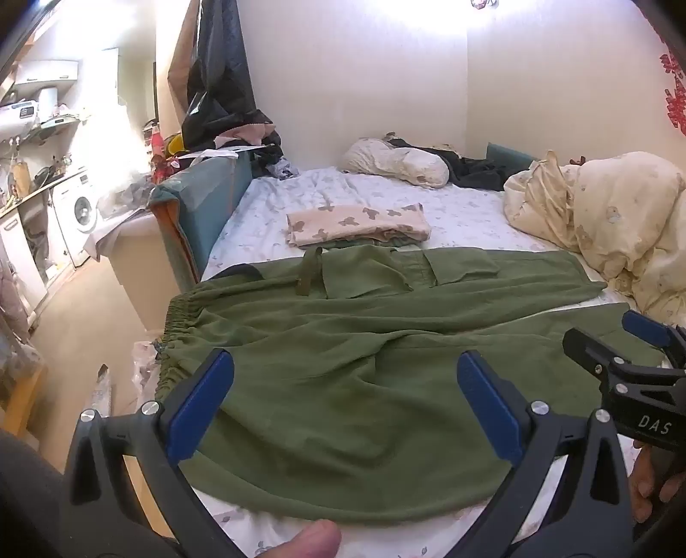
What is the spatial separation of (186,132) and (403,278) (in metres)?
0.963

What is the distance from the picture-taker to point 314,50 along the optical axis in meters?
1.133

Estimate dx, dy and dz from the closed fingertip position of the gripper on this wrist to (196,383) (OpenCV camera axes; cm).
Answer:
(-5.4, 0.4, -5.1)

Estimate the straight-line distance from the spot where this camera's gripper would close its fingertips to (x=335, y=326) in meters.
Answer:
0.236

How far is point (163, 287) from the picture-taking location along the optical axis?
68.0cm

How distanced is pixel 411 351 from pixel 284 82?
5.197 ft

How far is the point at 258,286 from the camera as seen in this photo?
43.9cm

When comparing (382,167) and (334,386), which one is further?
(382,167)

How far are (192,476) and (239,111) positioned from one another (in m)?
1.301

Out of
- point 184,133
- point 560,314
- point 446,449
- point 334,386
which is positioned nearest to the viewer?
point 446,449

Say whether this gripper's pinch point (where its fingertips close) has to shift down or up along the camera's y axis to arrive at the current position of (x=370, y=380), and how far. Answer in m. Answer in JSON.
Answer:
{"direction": "down", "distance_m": 0.086}

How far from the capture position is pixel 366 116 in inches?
56.93

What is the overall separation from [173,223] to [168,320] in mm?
170

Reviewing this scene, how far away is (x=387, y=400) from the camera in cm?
26.4

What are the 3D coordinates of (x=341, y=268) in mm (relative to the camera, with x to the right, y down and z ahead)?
(-4, -13, 495)

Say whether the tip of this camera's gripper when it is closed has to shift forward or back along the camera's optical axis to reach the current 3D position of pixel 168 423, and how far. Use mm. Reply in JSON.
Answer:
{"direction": "back", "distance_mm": 73}

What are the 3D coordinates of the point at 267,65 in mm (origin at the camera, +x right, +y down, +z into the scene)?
(-448, -1219, 1129)

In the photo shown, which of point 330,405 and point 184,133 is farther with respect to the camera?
point 184,133

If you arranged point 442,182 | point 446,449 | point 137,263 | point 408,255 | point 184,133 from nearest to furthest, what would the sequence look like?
point 446,449, point 408,255, point 137,263, point 184,133, point 442,182

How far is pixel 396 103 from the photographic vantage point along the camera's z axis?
1.422 meters

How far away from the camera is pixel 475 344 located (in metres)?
0.329

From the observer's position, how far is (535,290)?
0.440m

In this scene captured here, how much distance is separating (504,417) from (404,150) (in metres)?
1.401

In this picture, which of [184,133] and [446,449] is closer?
[446,449]

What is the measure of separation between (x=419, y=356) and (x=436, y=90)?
1.806 meters

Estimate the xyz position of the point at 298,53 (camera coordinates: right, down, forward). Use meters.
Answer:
(-0.268, -1.304, 1.122)

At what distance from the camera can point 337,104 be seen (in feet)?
4.501
